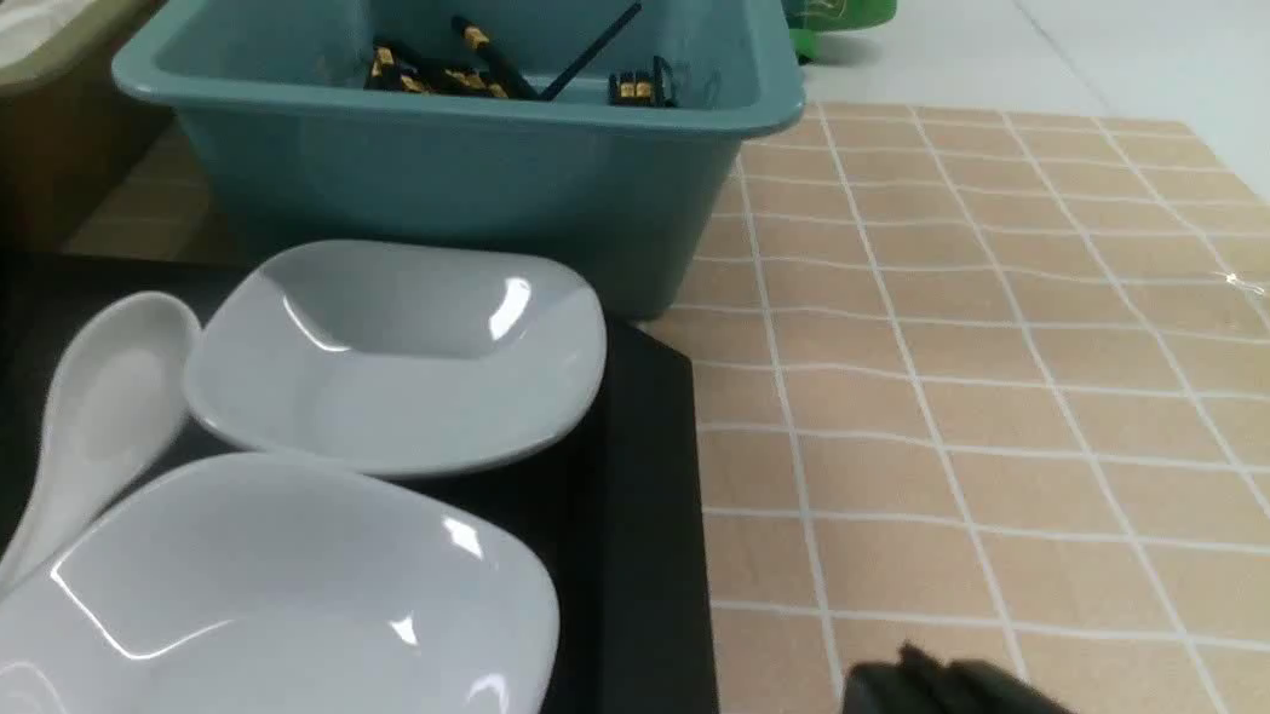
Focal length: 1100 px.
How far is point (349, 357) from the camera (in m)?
0.38
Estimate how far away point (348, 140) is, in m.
0.37
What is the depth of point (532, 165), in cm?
37.1
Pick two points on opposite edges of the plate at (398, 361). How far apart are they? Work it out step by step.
Physical size ≈ 12.7 cm
Edge pixels: (198, 343), (600, 379)
Apparent size = √((600 − 198)² + (379 − 343)²) = 404 px
